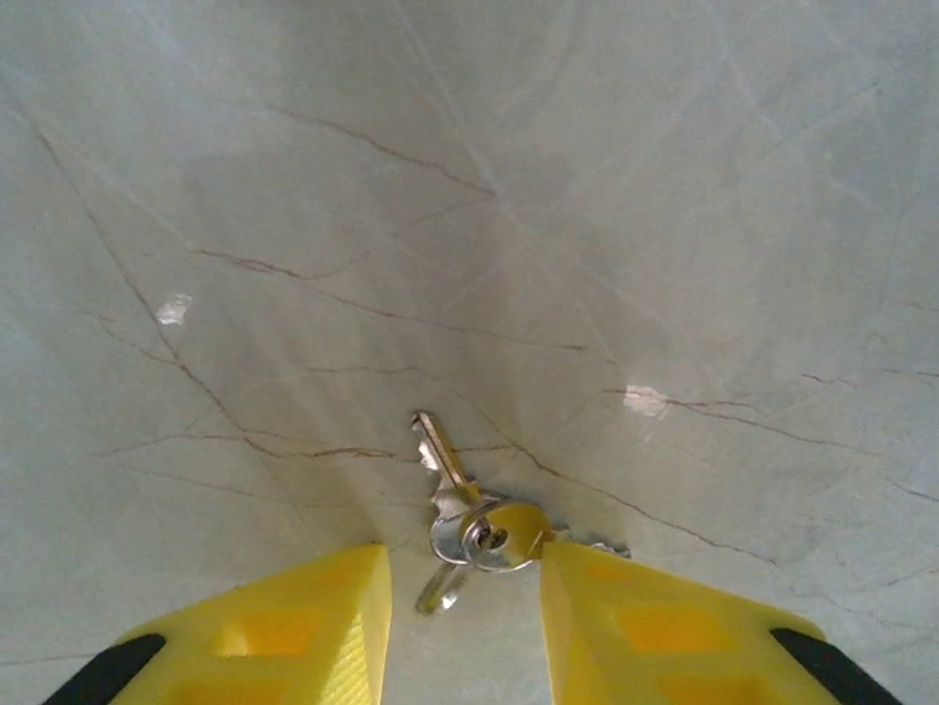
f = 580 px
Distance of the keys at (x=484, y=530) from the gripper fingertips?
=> 0.4 inches
